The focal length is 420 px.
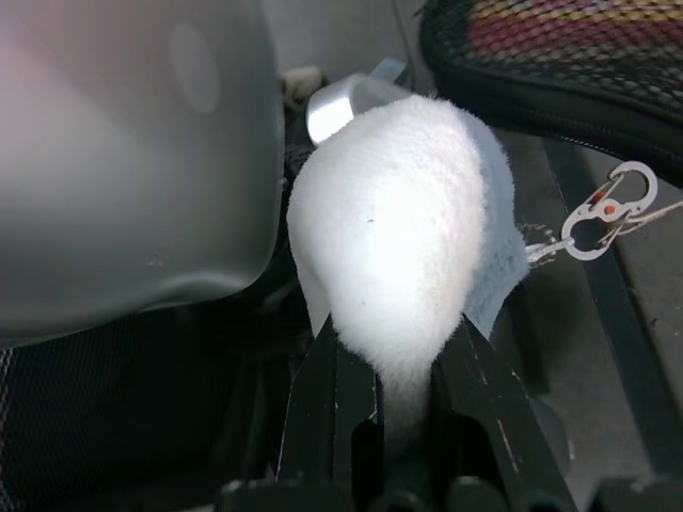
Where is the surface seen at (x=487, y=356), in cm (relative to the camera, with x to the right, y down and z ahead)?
(2.5, 1.7, 7.0)

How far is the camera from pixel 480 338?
0.073 meters

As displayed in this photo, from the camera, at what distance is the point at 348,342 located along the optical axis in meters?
0.070

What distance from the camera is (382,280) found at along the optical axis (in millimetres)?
67

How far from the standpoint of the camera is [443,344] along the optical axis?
0.071m

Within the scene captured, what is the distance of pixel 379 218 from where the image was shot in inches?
2.68

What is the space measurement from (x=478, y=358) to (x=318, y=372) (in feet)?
0.087

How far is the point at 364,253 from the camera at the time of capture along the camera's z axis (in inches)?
2.68

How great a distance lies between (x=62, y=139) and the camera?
90 millimetres

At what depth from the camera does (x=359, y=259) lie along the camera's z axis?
0.068 m

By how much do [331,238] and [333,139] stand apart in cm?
2.3

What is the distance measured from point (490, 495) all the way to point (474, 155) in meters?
0.056

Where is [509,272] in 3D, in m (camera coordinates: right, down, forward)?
(0.038, 0.004, 0.092)

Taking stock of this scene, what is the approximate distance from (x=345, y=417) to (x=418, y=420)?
16mm

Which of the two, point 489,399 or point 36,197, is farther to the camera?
point 36,197

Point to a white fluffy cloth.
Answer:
(401, 245)
